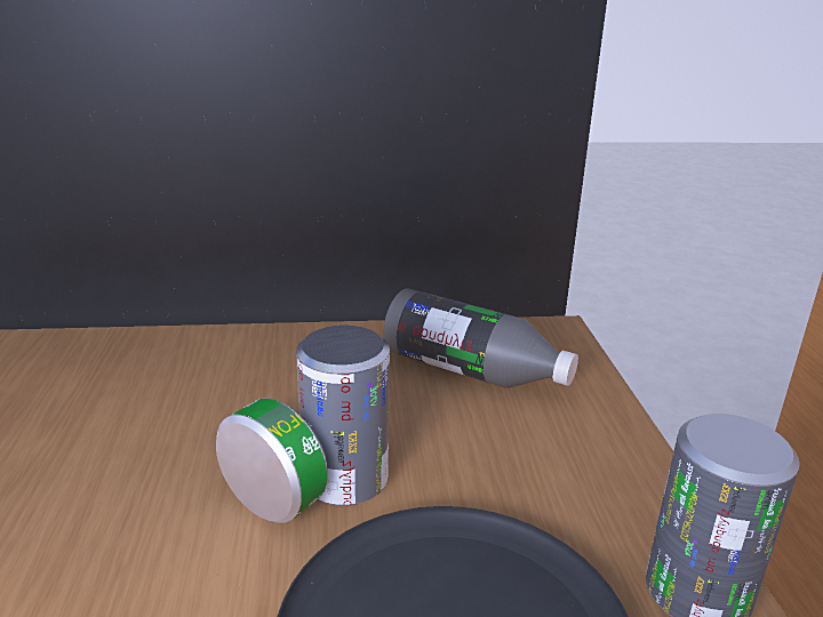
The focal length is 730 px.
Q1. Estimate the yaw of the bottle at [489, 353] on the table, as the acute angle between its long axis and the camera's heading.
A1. 61 deg

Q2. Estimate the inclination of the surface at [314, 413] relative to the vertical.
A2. 0 deg

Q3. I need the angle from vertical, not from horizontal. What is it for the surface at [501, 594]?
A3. 90 deg

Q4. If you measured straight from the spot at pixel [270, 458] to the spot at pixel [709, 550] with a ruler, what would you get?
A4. 27.8 centimetres

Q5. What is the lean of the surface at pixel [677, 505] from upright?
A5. 0 deg

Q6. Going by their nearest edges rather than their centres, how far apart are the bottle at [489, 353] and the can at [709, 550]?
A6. 18.5 centimetres

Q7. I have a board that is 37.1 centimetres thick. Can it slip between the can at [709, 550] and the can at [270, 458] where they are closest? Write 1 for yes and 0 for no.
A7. 0

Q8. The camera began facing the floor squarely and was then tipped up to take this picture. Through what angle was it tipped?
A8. 64 deg

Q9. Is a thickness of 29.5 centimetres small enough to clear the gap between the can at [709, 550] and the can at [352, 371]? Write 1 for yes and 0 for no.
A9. 0

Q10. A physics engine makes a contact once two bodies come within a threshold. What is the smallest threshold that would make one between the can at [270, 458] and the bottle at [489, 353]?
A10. 19.9 centimetres

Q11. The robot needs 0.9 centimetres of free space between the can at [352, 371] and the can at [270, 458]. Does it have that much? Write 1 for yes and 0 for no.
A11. 0

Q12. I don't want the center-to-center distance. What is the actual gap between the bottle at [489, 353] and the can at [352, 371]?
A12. 13.5 centimetres

